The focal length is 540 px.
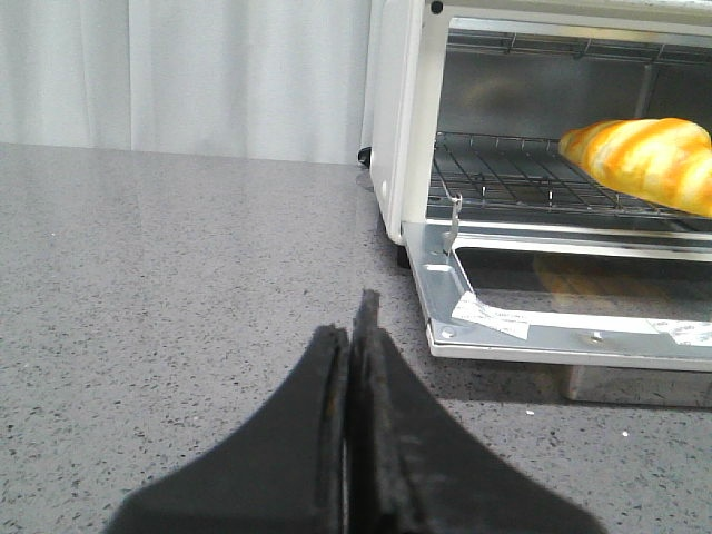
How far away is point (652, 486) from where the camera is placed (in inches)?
9.04

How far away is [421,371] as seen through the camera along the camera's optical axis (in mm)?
299

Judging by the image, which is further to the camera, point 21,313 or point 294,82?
point 294,82

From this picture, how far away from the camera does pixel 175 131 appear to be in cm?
75.2

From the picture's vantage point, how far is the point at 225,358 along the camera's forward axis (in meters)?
0.30

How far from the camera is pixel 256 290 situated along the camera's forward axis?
377 mm

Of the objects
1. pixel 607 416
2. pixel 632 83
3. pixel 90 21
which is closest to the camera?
pixel 607 416

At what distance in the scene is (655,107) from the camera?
23.56 inches

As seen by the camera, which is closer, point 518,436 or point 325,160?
point 518,436

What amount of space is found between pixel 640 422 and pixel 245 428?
25.6cm

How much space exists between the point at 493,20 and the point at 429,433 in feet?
1.09

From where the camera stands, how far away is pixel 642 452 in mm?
250

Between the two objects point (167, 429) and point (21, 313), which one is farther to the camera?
point (21, 313)

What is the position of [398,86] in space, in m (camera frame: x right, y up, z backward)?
(0.030, 0.111, -0.387)

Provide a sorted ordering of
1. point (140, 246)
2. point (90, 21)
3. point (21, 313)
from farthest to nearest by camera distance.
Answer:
point (90, 21), point (140, 246), point (21, 313)

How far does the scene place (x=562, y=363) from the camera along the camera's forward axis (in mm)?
266

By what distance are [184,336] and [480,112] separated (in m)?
0.42

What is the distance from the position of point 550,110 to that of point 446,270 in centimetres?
35.0

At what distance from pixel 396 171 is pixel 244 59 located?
0.43 meters

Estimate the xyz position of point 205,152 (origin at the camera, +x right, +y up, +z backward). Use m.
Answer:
(-0.213, 0.125, -0.767)

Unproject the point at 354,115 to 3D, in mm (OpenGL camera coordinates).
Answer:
(-4, 178, -762)

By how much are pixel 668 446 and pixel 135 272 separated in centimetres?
34.1

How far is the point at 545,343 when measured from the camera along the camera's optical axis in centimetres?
26.7
